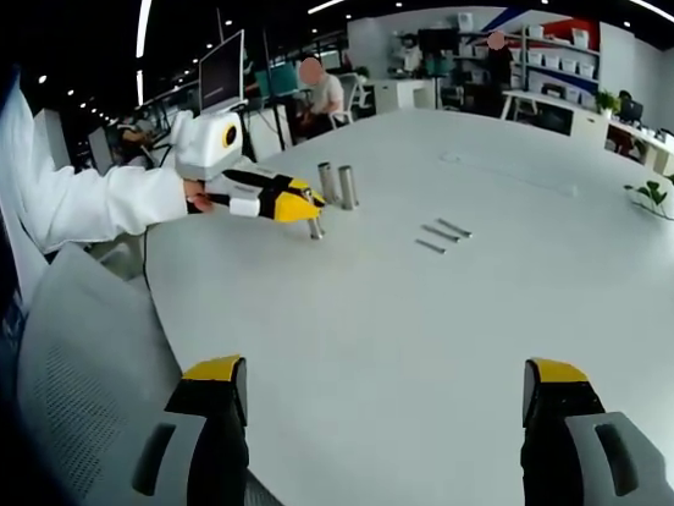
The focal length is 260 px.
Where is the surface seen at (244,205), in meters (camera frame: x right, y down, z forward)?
(-0.097, -0.048, 0.257)

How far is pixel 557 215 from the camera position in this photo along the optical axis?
28.5 cm

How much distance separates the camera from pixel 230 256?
348 millimetres

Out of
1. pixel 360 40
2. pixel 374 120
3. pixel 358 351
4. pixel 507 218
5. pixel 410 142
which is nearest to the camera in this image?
pixel 358 351

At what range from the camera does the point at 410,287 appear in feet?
0.811

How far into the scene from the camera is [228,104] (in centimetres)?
67.2

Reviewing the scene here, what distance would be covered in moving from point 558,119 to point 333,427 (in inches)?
134.47

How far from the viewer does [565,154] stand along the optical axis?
18.42 inches

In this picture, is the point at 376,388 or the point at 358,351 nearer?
the point at 376,388

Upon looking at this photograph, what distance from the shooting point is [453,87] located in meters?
3.419

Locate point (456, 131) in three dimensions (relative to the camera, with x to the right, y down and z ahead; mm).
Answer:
(350, -370, 663)

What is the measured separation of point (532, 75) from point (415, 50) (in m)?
2.243

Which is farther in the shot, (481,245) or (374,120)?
(374,120)

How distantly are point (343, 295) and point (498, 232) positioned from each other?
209 millimetres

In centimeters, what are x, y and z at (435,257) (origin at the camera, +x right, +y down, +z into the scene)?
(10.8, 0.5, 27.3)

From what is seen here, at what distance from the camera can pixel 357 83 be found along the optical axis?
2.845m

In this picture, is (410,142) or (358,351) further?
(410,142)

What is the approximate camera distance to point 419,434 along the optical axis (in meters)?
0.141

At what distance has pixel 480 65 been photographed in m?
3.139

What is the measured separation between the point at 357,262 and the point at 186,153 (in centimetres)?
23.0

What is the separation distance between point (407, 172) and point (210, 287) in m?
0.383

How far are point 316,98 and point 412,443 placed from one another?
2428mm

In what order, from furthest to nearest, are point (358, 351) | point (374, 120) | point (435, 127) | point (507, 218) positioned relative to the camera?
1. point (374, 120)
2. point (435, 127)
3. point (507, 218)
4. point (358, 351)
